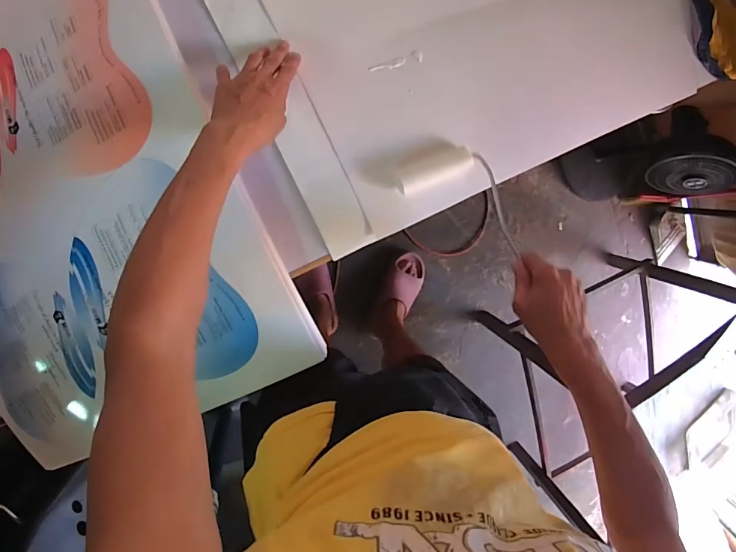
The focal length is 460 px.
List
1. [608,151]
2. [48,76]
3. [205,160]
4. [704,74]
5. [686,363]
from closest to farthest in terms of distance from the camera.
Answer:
[205,160]
[48,76]
[704,74]
[686,363]
[608,151]

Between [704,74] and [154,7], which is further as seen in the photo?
[704,74]

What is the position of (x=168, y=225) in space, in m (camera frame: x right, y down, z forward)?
(-0.167, -0.043, 0.361)

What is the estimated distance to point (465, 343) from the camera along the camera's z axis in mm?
1522

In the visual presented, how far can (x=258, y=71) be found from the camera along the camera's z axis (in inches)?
19.08

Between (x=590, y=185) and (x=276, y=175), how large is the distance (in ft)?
4.225

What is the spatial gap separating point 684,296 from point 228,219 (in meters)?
1.984

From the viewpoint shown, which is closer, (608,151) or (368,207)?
(368,207)

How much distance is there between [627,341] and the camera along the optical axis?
165.6 cm

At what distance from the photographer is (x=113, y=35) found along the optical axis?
1.509 ft

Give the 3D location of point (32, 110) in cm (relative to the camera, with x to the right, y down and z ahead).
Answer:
(-43.6, -22.5, 45.9)

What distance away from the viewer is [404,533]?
0.267 meters

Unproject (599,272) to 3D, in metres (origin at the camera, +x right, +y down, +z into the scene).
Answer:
(0.908, -0.016, 1.635)

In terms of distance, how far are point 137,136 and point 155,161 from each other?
0.041 meters

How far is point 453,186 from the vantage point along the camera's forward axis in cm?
59.7

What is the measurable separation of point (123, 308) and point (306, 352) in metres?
0.318

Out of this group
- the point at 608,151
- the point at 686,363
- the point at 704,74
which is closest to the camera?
the point at 704,74

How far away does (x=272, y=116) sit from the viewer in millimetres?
473

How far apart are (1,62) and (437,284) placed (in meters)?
1.285

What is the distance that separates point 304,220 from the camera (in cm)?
59.2

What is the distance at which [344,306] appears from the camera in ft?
4.832

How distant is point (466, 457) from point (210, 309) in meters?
0.357
